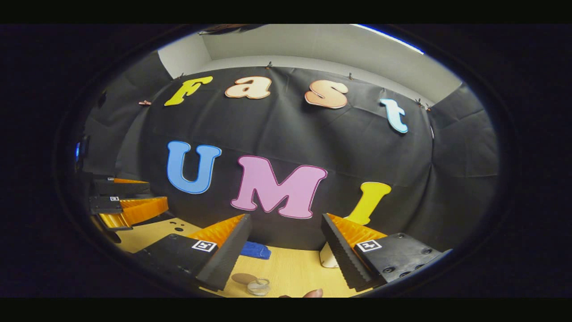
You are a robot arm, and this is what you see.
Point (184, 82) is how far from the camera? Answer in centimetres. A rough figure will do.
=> 64 cm.
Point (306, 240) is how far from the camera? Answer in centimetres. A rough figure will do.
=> 73 cm.
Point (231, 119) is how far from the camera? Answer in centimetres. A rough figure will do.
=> 67 cm.
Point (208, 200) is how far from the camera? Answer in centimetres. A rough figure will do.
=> 73 cm.
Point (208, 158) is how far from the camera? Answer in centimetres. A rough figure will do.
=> 70 cm.
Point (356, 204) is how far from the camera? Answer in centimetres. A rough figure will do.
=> 69 cm.
